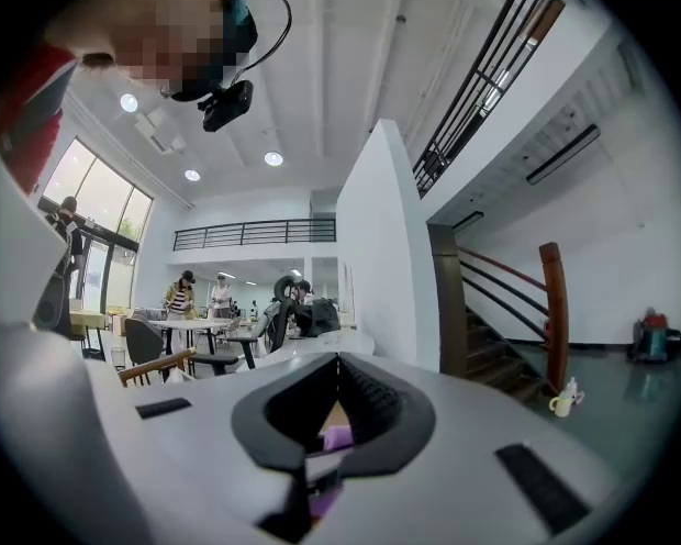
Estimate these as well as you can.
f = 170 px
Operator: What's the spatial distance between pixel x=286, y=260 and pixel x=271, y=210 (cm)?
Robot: approx 174.5 cm
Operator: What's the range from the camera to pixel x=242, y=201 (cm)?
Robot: That's 483.4 cm.
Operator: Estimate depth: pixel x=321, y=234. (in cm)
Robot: Roughly 466.4 cm.
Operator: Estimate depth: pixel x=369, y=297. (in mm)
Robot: Looks like 1223 mm.
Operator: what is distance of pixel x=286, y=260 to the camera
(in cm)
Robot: Estimated at 461.5 cm.
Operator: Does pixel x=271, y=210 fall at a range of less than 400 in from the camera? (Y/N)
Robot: Y
